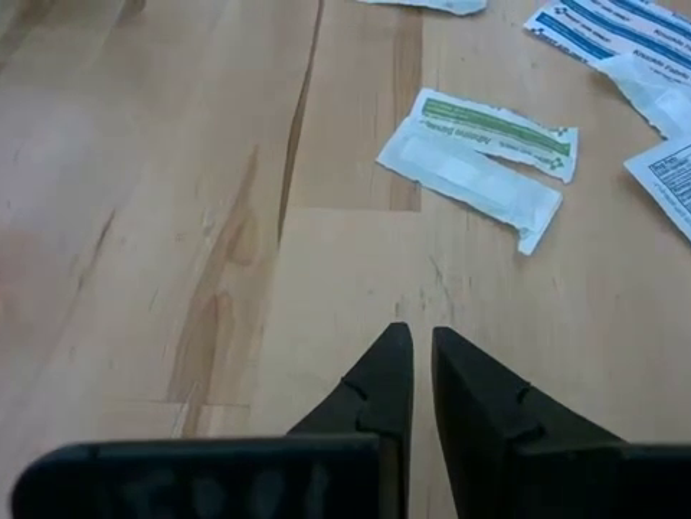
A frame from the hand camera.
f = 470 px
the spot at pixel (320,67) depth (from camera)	18.6 centimeters.
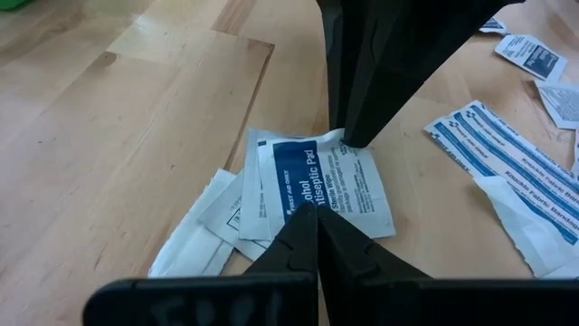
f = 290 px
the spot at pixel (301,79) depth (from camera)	17.1 centimeters.
